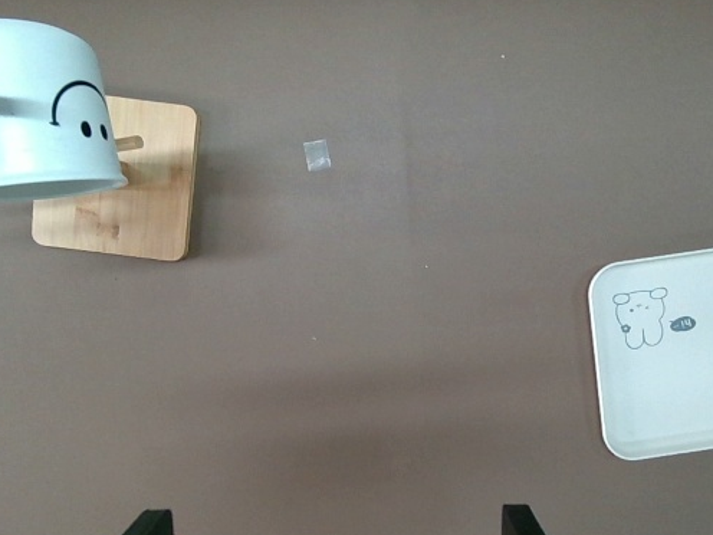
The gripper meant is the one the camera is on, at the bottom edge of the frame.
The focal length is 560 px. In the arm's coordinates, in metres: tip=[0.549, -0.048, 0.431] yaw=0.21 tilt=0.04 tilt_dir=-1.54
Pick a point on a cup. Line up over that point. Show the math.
Cup: pixel (25, 130)
Where the gripper would land: (370, 318)
Error right in the image ≈ -0.178 m
Error up in the image ≈ 0.145 m
Image right, in the arm's axes = (cos(yaw), sin(yaw)) = (cos(0.21), sin(0.21)) = (0.978, 0.208)
Image up, in the arm's axes = (-sin(yaw), cos(yaw)) = (-0.208, 0.978)
Move = error right * image right + error up * image up = -0.178 * (0.978, 0.208) + 0.145 * (-0.208, 0.978) = (-0.204, 0.105) m
Target = tip + move = (0.549, -0.048) + (-0.204, 0.105) = (0.345, 0.057) m
Length of the move = sqrt((-0.204)^2 + 0.105^2) = 0.229 m
Lined up before moving (within 0.02 m)? 0.229 >= 0.02, so no
